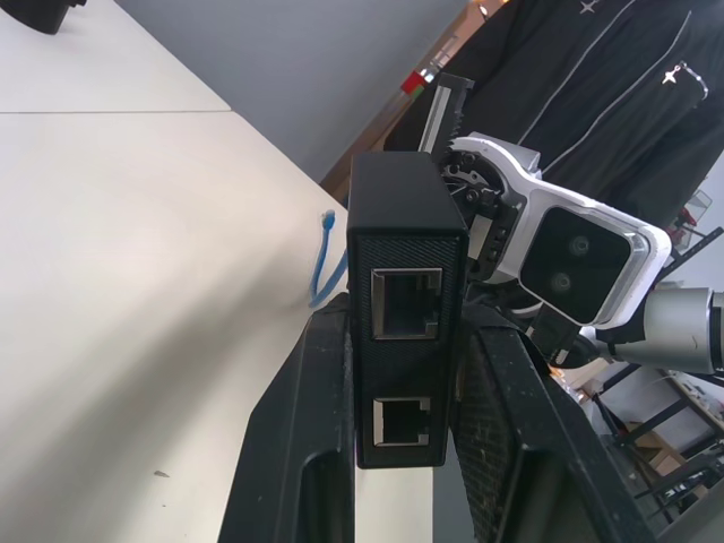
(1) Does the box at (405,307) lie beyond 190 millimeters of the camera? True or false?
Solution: False.
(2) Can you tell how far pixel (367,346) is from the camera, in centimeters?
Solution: Roughly 8.3 centimeters.
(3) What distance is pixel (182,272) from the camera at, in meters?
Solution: The camera is 0.304 meters from pixel (182,272).
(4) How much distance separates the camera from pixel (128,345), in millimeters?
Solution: About 232 millimeters from the camera.
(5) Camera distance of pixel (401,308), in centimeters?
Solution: Maybe 8.0 centimeters.
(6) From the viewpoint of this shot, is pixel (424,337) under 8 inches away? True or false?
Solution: True.
